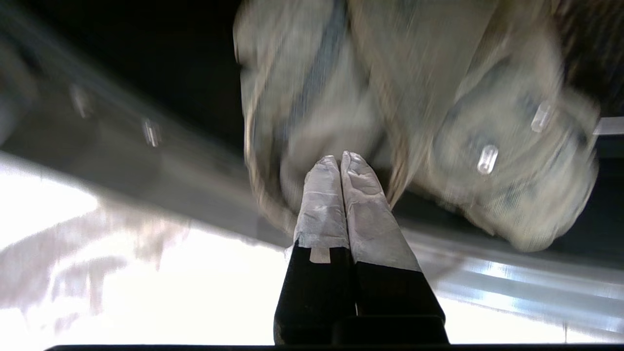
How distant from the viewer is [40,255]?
615 millimetres

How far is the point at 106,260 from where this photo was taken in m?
0.605

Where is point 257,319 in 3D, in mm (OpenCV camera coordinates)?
(-99, 256, 557)

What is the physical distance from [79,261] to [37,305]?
102 millimetres

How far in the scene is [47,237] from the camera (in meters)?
0.624

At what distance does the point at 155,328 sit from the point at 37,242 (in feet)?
1.010

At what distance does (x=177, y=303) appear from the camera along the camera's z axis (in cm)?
57.3

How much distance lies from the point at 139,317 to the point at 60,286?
0.567 ft

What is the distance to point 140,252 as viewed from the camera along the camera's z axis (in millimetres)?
605

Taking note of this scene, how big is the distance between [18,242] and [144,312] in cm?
31.0

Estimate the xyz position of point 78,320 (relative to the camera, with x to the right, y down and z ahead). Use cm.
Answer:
(-43.1, 26.6, 57.4)

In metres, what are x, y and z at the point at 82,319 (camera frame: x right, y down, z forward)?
(-0.423, 0.265, 0.574)

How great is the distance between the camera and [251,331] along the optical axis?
0.552 meters

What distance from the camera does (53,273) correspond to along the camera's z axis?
60.3 cm

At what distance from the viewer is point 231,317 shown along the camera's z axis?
22.09 inches

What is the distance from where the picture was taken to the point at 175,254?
0.600 metres
